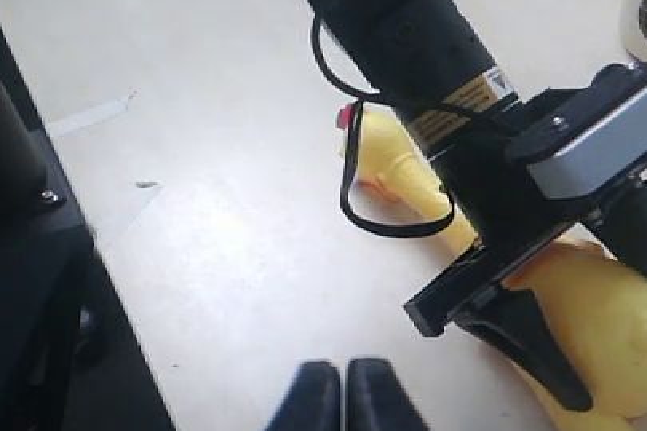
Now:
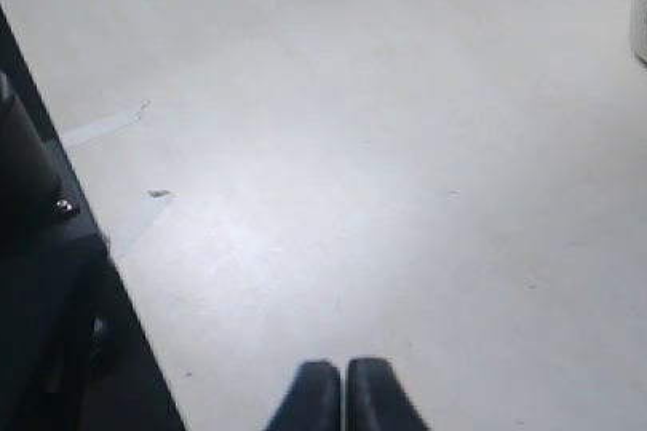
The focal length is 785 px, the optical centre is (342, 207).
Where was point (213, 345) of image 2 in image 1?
[200, 338]
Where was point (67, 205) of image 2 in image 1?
[53, 195]
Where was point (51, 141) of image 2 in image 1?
[37, 131]
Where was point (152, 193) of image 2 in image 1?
[139, 185]
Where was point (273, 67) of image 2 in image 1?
[263, 59]
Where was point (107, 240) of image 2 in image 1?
[94, 231]
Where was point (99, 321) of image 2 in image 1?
[86, 313]
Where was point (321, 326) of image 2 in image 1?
[310, 319]
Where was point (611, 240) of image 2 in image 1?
hidden
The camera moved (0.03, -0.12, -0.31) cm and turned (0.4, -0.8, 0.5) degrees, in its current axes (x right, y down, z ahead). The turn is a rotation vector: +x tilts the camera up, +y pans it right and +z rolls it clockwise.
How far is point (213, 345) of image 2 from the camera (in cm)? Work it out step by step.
In image 1: (200, 338)
Lens distortion: small
Without the rotation = (200, 338) rotated by (-0.4, 0.8, -0.5) degrees = (212, 345)
Parallax in x = 212 - 213 = -1 px, too small to triangulate
Depth: about 48.7 cm
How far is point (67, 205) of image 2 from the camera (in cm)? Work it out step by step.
In image 1: (53, 195)
Lens distortion: small
Without the rotation = (53, 195) rotated by (-0.4, 0.8, -0.5) degrees = (65, 203)
Parallax in x = 65 - 67 = -2 px, too small to triangulate
Depth: about 55.4 cm
